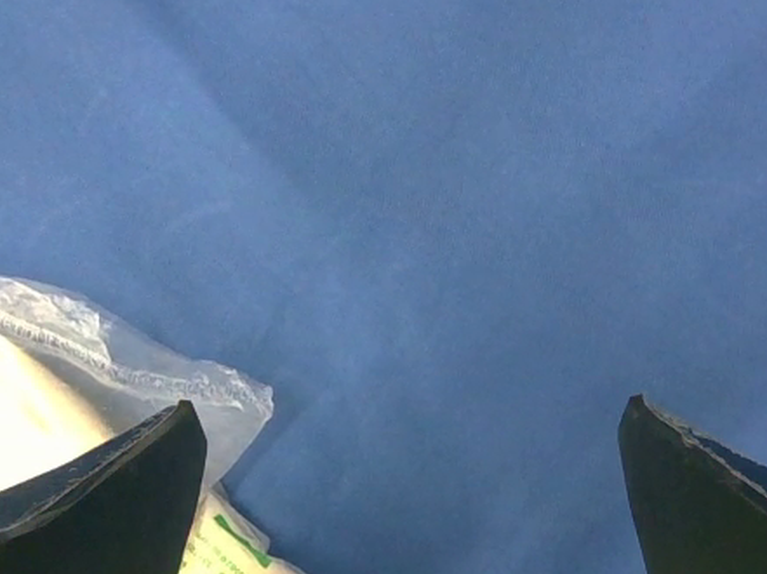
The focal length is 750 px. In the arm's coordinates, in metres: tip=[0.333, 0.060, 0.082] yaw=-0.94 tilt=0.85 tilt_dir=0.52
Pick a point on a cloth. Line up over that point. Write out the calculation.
Cloth: at (484, 169)
Spot straight below the gripper: (382, 384)
Gap right in the image ≈ 0.030 m
Gap up in the image ≈ 0.063 m
Image right, in the arm's axes = (cos(yaw), sin(yaw)) = (cos(-0.94), sin(-0.94)) = (0.590, -0.808)
Image up, in the arm's axes = (-sin(yaw), cos(yaw)) = (0.808, 0.590)
Move = gap right * image right + gap up * image up = 0.030 * (0.590, -0.808) + 0.063 * (0.808, 0.590) = (0.069, 0.013) m
Target = tip + move = (0.333, 0.060) + (0.069, 0.013) = (0.402, 0.073) m
Length of the move = sqrt(0.069^2 + 0.013^2) = 0.070 m
Lined up before the move (within 0.02 m)? 0.070 >= 0.02, so no
